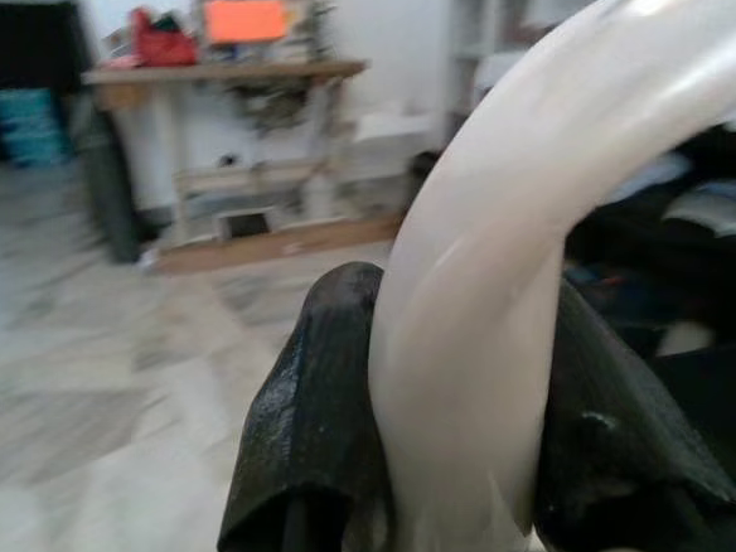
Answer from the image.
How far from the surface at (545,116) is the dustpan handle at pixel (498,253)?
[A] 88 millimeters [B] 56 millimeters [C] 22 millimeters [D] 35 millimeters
C
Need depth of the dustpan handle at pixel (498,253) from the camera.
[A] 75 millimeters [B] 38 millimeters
A
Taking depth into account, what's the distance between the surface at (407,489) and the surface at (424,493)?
2 millimeters
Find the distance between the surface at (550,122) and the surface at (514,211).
14 millimeters
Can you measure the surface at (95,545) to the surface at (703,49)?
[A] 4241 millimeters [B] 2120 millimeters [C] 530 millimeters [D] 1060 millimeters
D
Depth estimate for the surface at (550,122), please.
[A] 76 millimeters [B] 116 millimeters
A
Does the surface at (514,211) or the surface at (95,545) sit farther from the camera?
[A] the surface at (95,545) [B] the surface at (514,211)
A
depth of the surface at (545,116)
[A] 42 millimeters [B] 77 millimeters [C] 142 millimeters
B
